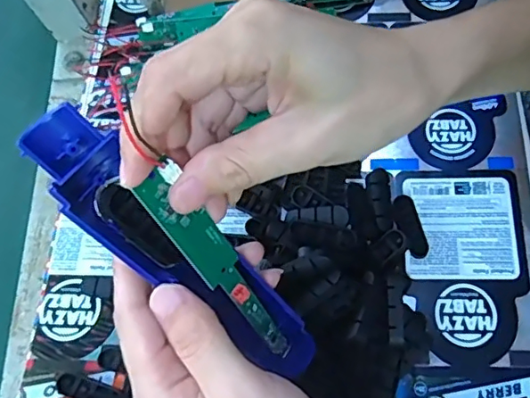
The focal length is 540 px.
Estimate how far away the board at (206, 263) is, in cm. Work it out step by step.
Edge pixels: (149, 174), (288, 348)
Real size: about 10.3 cm
Apparent size = sqrt((288 - 149)^2 + (348 - 174)^2) = 223 px
Depth = focal length * real size / apparent size = 540 * 10.3 / 223 = 24.9 cm
